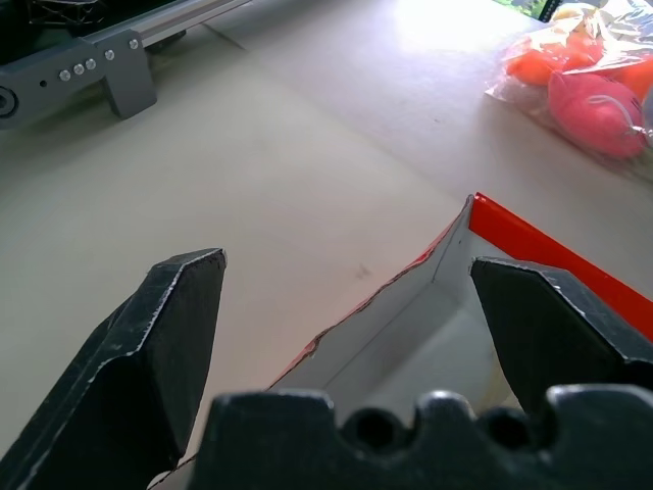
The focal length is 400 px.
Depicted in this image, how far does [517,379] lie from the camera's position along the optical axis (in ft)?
0.271

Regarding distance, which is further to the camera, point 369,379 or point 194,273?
point 369,379

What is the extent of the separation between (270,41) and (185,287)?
1.426 ft

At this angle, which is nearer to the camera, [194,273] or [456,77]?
[194,273]

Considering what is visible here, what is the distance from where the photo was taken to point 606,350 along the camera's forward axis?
6.0 cm

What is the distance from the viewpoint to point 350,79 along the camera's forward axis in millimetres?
414

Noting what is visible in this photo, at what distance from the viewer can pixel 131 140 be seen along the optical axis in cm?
32.9

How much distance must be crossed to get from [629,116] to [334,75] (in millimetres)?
262

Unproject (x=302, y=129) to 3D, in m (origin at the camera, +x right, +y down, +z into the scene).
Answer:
(-0.019, -0.103, 0.356)

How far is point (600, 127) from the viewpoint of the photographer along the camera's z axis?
0.332 meters

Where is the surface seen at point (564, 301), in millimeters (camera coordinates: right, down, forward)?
(41, 10, 68)

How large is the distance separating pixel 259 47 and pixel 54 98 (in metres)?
0.229

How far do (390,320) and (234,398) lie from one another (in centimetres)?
20.2

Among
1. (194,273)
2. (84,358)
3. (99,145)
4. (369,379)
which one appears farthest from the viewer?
(99,145)

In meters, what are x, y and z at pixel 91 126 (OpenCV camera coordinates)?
(-0.196, -0.100, 0.335)

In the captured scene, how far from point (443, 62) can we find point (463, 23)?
0.095 meters

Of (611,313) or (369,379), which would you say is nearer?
(611,313)

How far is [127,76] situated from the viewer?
12.60 inches

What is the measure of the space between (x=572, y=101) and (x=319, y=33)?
27.3 centimetres

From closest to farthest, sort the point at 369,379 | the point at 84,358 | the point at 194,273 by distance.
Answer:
1. the point at 84,358
2. the point at 194,273
3. the point at 369,379

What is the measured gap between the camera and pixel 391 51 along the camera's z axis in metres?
0.449

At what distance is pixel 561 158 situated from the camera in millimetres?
356

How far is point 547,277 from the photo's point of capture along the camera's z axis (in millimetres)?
75
